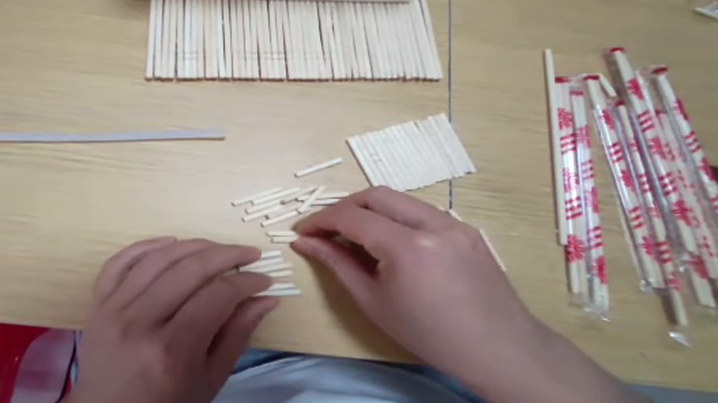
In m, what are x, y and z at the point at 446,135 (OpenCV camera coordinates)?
(0.057, -0.062, 0.325)

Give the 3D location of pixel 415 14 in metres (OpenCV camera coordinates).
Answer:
(0.044, -0.189, 0.334)

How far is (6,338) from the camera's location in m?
0.42

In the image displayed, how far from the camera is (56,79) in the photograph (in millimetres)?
237

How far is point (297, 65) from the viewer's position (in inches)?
11.63

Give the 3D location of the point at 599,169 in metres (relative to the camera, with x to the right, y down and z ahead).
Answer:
(0.160, -0.034, 0.368)

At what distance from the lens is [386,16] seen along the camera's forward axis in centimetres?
32.5

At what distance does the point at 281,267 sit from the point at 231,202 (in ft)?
0.20

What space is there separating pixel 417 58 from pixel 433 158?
10.0 cm

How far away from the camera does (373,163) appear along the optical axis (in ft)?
1.00

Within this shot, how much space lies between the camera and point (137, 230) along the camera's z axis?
0.25 metres

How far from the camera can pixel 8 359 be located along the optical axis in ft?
1.38

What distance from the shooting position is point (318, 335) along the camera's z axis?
28.1cm

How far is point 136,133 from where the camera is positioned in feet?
0.83

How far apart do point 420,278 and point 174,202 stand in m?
0.15
